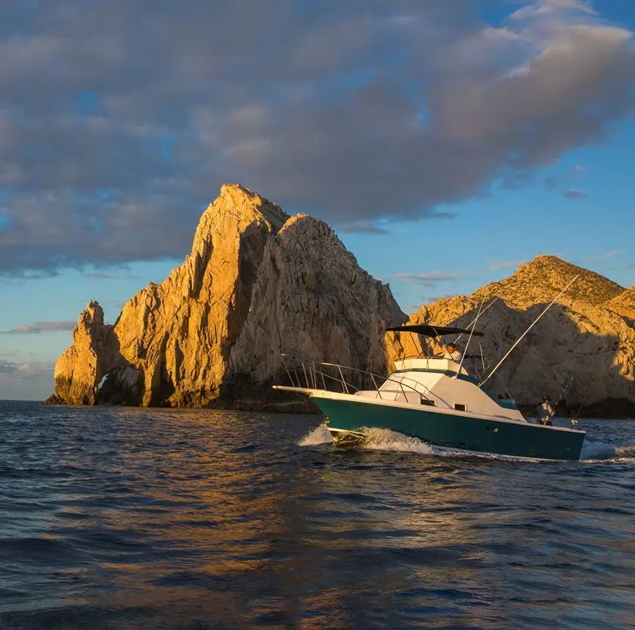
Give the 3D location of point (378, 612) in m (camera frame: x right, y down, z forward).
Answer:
(0.66, 3.22, 7.17)

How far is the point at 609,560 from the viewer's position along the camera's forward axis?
1003cm

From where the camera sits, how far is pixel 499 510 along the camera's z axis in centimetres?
1412

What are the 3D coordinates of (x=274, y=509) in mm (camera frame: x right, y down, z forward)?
(-863, 3926, 13406)

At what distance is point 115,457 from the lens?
904 inches

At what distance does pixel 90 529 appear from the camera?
36.7 ft

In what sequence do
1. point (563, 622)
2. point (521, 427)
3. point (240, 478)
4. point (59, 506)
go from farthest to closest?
point (521, 427)
point (240, 478)
point (59, 506)
point (563, 622)

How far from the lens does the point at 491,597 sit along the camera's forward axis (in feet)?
25.7

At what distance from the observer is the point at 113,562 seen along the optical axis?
357 inches

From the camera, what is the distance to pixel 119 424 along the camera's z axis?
45062mm

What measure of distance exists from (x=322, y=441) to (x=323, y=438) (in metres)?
1.26

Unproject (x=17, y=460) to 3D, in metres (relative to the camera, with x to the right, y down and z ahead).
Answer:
(-9.89, 4.78, 21.83)

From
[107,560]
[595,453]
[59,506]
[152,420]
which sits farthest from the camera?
[152,420]

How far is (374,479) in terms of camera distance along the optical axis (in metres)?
18.1

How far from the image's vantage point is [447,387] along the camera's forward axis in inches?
987

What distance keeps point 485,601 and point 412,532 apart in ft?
13.1

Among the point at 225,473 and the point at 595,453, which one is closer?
the point at 225,473

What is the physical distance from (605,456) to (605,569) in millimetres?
23636

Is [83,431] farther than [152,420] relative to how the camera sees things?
No

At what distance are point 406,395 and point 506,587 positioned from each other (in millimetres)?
16971

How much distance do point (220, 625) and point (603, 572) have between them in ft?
18.5

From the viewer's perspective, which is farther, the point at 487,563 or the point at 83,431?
the point at 83,431

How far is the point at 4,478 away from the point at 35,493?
2.79 meters
